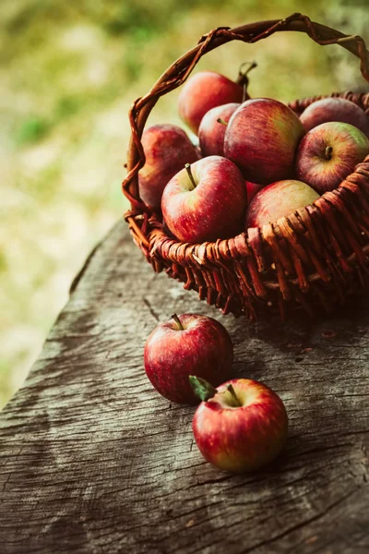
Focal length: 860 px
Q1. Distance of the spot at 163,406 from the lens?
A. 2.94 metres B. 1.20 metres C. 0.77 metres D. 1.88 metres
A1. C

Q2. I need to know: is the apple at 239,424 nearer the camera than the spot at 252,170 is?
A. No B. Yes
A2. B

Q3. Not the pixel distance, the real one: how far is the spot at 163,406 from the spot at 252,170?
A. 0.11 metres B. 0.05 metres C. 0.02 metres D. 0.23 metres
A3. D

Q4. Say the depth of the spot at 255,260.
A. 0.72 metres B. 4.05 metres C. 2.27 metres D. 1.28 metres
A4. A

